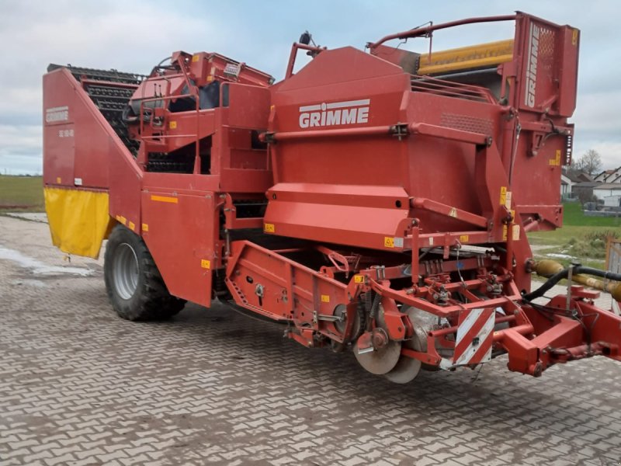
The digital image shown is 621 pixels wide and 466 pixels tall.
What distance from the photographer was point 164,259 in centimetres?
642

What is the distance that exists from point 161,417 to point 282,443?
95 cm

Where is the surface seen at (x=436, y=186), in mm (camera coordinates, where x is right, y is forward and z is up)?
(978, 4707, 358)

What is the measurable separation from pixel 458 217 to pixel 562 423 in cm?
168

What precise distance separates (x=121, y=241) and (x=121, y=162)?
920 millimetres

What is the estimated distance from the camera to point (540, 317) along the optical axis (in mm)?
4820

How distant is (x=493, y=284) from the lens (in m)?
4.96

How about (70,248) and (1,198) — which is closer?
(70,248)

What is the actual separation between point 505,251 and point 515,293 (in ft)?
1.31

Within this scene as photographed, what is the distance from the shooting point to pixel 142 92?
24.1 ft

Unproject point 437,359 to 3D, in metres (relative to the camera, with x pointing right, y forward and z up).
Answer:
(0.86, 4.11, -0.86)

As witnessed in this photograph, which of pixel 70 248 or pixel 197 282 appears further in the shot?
pixel 70 248

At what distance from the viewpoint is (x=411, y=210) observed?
4.56 m

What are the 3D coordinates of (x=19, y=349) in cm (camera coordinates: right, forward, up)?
(-281, 586, -112)

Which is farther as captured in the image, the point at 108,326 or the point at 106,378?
the point at 108,326

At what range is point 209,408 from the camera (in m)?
4.46

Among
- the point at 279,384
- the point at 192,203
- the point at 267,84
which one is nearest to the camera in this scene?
the point at 279,384

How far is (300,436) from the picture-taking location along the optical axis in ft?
13.2

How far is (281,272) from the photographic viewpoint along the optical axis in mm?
5258

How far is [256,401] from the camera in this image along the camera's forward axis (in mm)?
4617

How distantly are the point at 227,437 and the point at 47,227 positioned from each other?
16.9 m

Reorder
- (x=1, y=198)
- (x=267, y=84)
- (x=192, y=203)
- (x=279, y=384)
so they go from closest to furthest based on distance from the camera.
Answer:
(x=279, y=384)
(x=192, y=203)
(x=267, y=84)
(x=1, y=198)

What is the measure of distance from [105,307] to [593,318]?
577cm
